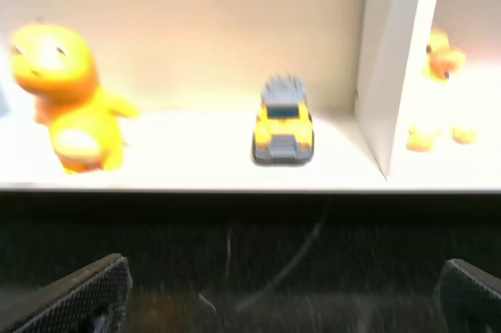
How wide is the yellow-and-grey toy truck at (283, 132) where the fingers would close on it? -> 2.2 in
